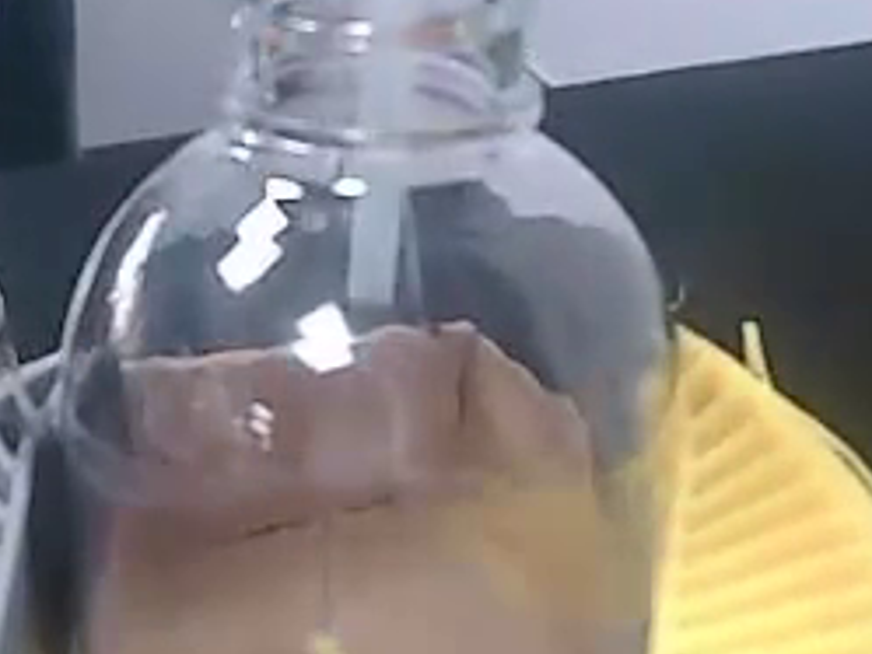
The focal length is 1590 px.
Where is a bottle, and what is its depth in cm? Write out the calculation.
Location: (365, 533)
Opposite edges: (54, 419), (653, 419)
Apparent size = 653 - 54 = 599 px
Actual size ≈ 4.0 cm
Depth = focal length · actual size / apparent size = 1590 · 4.0 / 599 = 10.6 cm
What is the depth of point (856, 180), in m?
0.521
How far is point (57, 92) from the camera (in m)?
1.755
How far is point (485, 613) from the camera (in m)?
0.100
